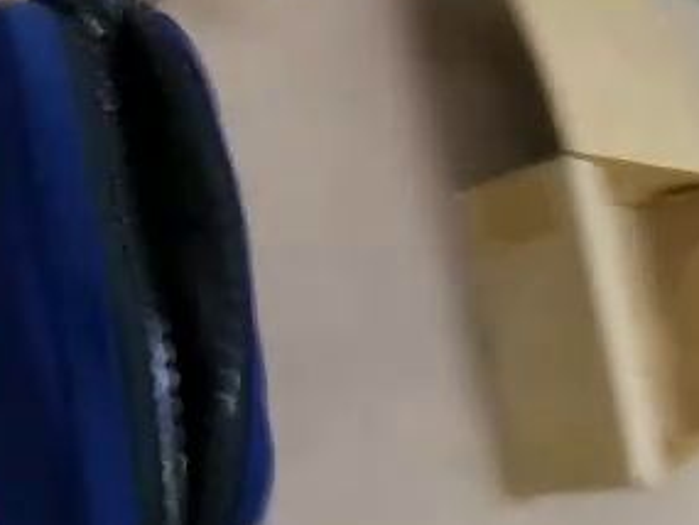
1. Give the depth of the pouch @ (94,310) relative to the camera.
24.9 centimetres.
2. Need to know if the spot at (87,322) is further from the camera than the box @ (611,310). Answer yes or no.
No.
3. Compute the depth of the spot at (403,47) in camera coordinates.
53.3 centimetres.
4. Along the viewing direction, how far away is the spot at (447,501)?
46.2 centimetres.
5. In this picture, how far from the camera is the spot at (212,234)?
26.9 centimetres.
6. Depth of the spot at (3,89) from the viewer?
25.6 centimetres.
